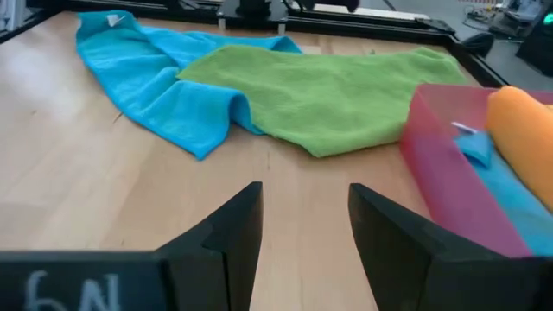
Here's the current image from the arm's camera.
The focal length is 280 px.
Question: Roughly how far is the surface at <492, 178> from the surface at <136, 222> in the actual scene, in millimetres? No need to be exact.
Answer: 288 millimetres.

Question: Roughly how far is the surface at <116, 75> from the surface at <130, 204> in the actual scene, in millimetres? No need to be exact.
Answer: 199 millimetres.

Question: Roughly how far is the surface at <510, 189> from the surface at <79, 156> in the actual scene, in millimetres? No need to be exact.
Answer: 372 millimetres.

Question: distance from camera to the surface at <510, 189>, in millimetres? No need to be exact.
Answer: 221 millimetres.

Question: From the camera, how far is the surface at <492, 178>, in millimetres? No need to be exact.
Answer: 229 millimetres.

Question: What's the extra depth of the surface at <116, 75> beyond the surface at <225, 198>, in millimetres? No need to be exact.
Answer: 108 millimetres.

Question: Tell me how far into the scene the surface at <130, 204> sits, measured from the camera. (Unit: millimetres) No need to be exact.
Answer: 225 millimetres.

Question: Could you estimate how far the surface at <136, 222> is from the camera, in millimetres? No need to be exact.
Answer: 214 millimetres.

